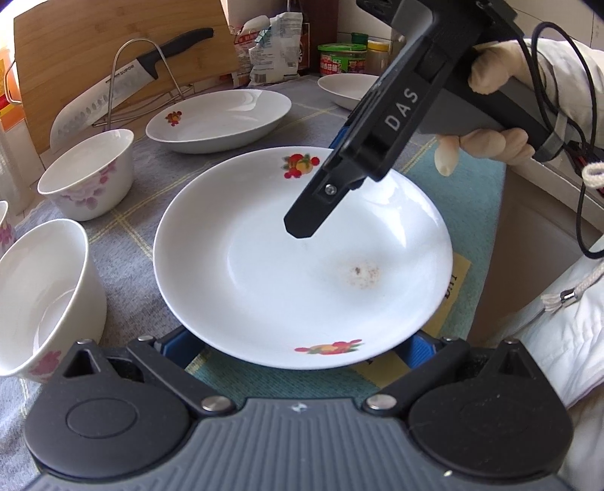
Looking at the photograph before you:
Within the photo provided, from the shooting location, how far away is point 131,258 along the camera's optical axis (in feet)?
0.61

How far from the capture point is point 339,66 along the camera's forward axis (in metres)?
0.47

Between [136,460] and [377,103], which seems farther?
[377,103]

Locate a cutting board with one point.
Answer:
[94, 49]

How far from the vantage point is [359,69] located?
0.48m

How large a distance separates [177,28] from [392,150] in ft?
1.44

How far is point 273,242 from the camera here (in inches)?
7.47

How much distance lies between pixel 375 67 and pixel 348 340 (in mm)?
598

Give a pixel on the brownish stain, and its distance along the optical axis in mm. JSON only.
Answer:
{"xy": [359, 272], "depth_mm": 173}

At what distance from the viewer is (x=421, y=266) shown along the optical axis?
6.18 inches

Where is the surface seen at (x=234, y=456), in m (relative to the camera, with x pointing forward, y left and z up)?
(0.042, 0.012, -0.039)

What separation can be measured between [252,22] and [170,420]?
2.120 feet

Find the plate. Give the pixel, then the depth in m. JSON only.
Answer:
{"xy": [302, 257], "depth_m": 0.181}

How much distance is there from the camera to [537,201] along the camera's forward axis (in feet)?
1.38

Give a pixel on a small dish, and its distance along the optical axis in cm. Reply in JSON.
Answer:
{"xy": [347, 89], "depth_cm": 43.6}

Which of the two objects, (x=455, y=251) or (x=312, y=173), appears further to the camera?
(x=312, y=173)

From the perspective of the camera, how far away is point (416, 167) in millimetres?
272

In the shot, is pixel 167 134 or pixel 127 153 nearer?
pixel 127 153

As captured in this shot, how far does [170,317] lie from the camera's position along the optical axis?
0.510 ft

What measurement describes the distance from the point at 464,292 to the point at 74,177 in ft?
1.21

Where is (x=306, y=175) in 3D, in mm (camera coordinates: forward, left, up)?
(229, -6, 64)

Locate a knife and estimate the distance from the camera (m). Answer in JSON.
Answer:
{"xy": [125, 87], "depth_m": 0.287}
